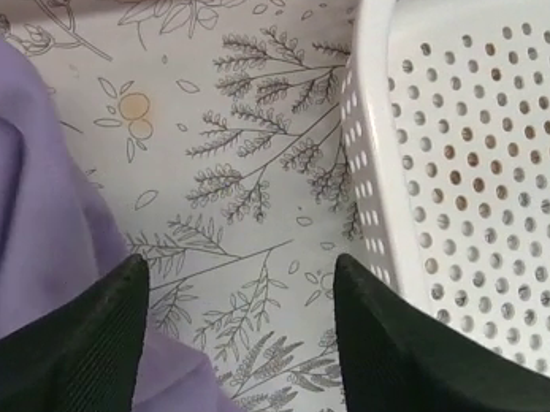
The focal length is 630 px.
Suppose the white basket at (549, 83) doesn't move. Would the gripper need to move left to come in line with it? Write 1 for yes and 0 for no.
0
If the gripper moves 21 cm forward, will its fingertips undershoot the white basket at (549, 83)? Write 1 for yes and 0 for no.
0
